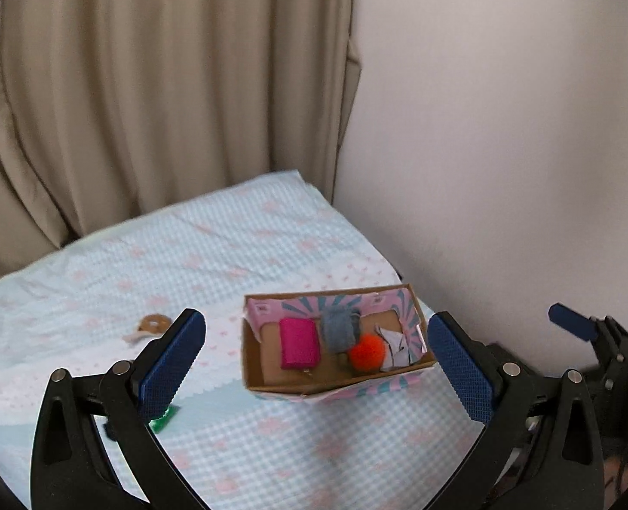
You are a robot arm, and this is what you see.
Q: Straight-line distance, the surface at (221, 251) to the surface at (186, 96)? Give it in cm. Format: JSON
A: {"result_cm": 42.8}
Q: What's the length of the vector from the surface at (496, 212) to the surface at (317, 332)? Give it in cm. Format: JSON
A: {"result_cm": 43.8}
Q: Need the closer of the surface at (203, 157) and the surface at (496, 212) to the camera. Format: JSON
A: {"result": "surface at (496, 212)"}
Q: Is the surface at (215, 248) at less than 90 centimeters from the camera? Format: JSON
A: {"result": true}
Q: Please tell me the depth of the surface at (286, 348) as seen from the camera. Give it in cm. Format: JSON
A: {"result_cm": 45.2}
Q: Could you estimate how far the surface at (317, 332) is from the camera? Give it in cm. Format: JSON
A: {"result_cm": 49.8}
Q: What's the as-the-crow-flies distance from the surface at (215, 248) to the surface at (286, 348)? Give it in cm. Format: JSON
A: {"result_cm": 34.6}
